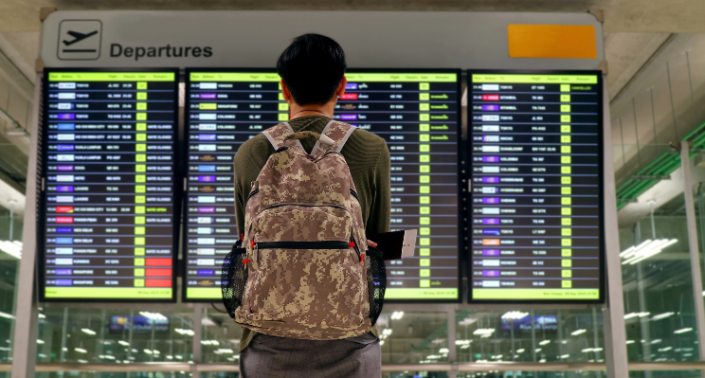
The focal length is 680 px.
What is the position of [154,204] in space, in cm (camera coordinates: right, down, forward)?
(-117, 9, 402)

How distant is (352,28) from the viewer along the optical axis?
425cm

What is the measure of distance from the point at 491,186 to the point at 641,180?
268cm

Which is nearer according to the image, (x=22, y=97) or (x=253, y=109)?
(x=253, y=109)

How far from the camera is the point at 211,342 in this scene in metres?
4.48

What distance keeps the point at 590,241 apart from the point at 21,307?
3.34 m

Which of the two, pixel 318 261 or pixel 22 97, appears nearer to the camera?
pixel 318 261

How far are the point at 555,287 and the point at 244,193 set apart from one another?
268 centimetres

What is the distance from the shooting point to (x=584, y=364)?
4.38 meters

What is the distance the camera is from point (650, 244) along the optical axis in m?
6.12

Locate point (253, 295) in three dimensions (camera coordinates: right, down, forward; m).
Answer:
(-0.23, 0.25, 1.61)

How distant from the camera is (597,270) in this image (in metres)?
4.01

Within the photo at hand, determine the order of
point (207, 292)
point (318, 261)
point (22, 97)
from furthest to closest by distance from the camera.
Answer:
point (22, 97), point (207, 292), point (318, 261)

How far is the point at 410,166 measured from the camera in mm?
4073

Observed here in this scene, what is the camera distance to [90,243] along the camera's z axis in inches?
157

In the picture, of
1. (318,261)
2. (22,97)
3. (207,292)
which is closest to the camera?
(318,261)

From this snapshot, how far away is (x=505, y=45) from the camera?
423 cm

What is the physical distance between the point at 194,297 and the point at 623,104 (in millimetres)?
4471

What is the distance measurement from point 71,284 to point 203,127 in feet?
3.90

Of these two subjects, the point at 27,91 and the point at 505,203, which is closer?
the point at 505,203

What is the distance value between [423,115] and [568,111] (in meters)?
0.88

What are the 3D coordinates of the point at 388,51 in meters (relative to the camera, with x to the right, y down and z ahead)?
(0.22, -0.85, 4.23)

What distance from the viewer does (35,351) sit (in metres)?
4.04
